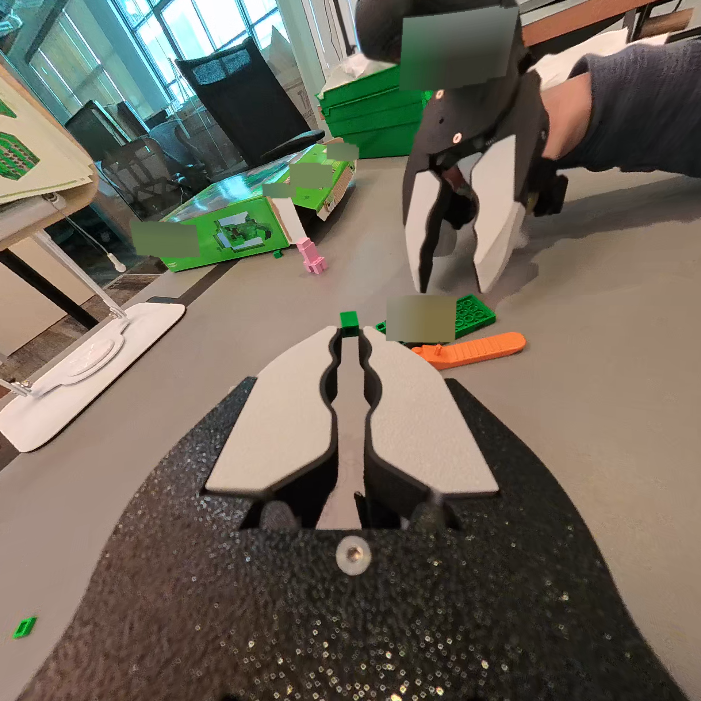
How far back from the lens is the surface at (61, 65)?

About 434.3 centimetres

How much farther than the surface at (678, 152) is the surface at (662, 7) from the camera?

About 39.1 centimetres

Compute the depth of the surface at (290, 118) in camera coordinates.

About 127.8 centimetres

